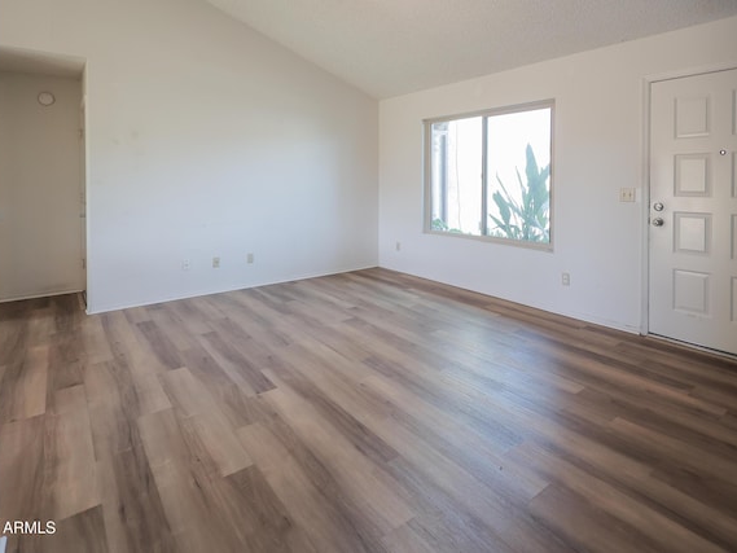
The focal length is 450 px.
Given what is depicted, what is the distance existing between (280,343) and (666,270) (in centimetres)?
306

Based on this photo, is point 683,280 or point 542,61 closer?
point 683,280

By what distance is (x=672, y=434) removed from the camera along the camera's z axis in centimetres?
221

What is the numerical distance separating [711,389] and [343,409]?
2.21 metres

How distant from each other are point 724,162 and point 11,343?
548 centimetres

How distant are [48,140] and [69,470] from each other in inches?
176

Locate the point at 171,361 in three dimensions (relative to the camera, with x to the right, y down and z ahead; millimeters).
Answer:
(-1398, 609, 3230)

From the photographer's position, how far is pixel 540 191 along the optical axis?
14.8 ft

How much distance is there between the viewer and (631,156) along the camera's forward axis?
141 inches

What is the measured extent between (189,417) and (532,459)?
1.77m

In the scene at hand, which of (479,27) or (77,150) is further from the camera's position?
(77,150)

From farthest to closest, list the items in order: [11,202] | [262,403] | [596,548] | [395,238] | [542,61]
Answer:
[395,238] → [11,202] → [542,61] → [262,403] → [596,548]

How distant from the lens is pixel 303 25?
4.77 metres

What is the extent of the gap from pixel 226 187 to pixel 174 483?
3.88 metres

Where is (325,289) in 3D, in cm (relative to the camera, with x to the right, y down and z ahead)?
(-51, 16, 537)

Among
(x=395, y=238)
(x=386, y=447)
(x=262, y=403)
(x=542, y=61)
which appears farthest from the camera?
(x=395, y=238)

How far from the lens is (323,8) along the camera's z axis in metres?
4.35

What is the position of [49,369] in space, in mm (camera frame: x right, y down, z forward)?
(-2182, 640, 3130)

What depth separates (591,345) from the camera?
11.3ft

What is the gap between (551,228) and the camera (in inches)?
171

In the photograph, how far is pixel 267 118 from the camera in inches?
213

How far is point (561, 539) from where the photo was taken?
5.16 ft

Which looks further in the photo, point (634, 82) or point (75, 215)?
point (75, 215)
